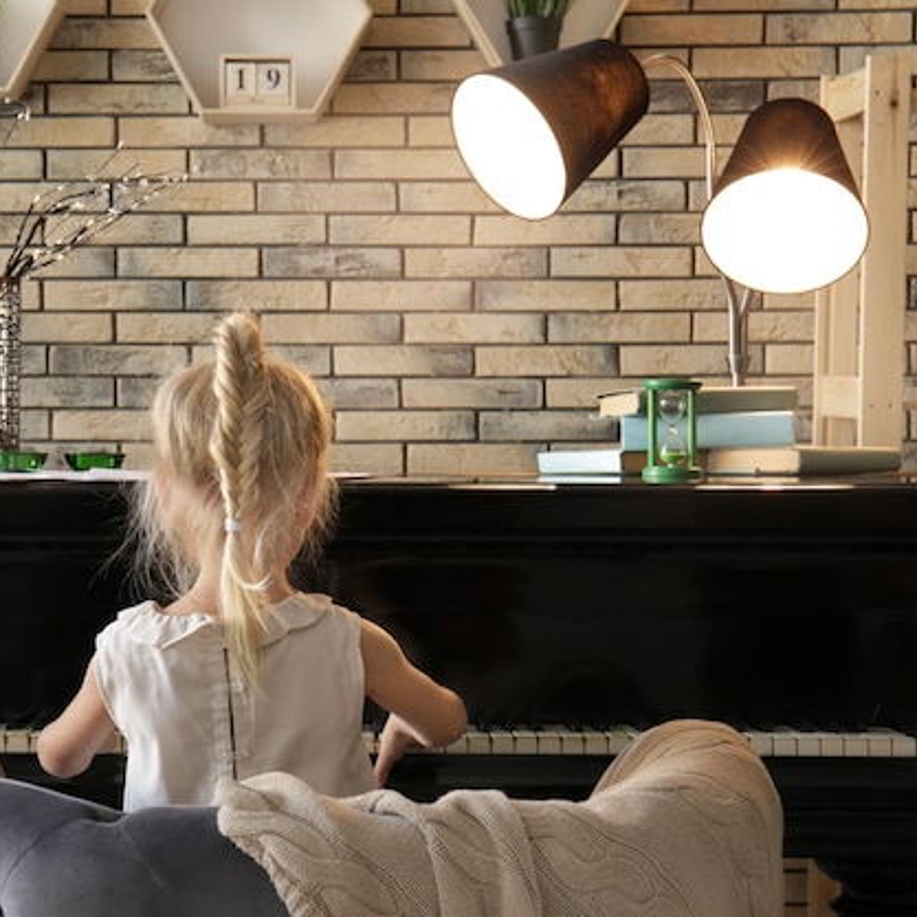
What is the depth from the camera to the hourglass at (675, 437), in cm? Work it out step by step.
Edges: (672, 378), (671, 484)
Real size across the line of sight ≈ 14.9 cm
Size in the image = √((672 − 671)² + (484 − 378)²) = 106 px
Focal length ≈ 1820 px
Depth = focal length × real size / size in the image = 1820 × 14.9 / 106 = 255.8 cm
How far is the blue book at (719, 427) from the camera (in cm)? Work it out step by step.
Edges: (619, 434), (795, 427)
Real size across the line of sight ≈ 26.1 cm
Size in the image = √((795 − 619)² + (434 − 427)²) = 176 px
Depth = focal length × real size / size in the image = 1820 × 26.1 / 176 = 269.9 cm
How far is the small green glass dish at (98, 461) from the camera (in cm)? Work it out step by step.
Edges: (64, 460), (124, 459)
Real size across the line of sight ≈ 8.7 cm
Size in the image = √((124 − 64)² + (460 − 459)²) = 60 px
Depth = focal length × real size / size in the image = 1820 × 8.7 / 60 = 263.9 cm
